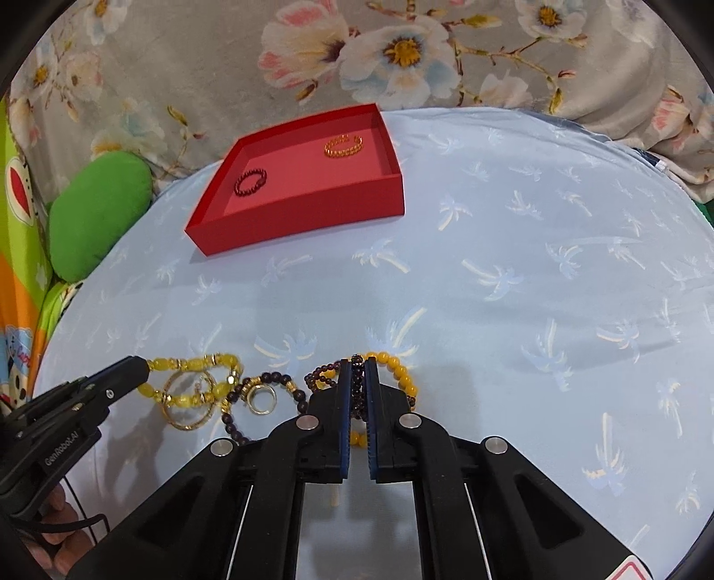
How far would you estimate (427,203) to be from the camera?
0.274 meters

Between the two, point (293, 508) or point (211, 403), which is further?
point (211, 403)

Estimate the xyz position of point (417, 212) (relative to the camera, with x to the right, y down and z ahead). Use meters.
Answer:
(0.060, -0.089, 0.267)

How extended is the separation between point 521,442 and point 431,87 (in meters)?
0.568

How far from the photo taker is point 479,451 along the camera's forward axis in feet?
0.217

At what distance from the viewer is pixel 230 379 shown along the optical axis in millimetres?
181

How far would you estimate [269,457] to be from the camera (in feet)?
0.205

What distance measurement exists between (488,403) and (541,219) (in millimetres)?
205

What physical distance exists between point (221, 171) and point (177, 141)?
0.308 m

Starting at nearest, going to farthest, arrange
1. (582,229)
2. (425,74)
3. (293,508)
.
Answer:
(293,508) < (582,229) < (425,74)

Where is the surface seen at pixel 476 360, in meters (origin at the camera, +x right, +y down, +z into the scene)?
(0.075, 0.038, 0.161)

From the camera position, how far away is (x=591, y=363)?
13.7cm

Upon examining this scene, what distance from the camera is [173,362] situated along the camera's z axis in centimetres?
18.9

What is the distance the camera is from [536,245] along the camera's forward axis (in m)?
0.213

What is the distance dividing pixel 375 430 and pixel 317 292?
156 mm

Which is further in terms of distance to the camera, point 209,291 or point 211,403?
point 209,291

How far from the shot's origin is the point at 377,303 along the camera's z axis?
0.204 metres
